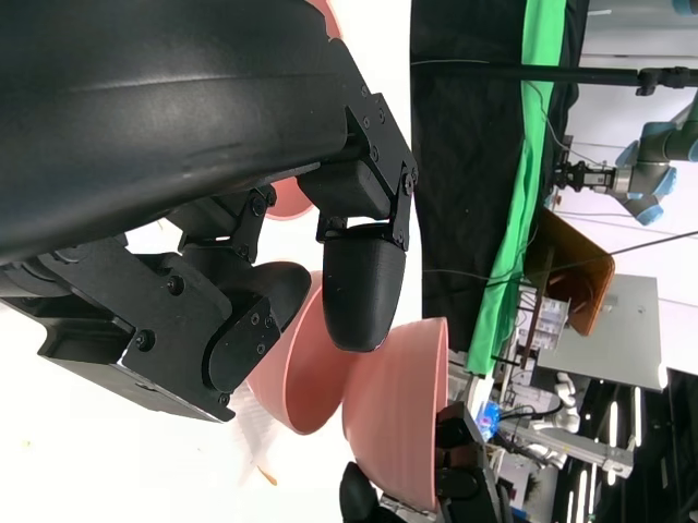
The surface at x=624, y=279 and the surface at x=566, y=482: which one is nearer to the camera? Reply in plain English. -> The surface at x=624, y=279, it seems.
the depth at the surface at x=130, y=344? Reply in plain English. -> Estimated at 7.6 cm.
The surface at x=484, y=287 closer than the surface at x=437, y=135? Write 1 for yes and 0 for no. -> 0
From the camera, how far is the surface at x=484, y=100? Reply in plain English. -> Around 77.3 cm.
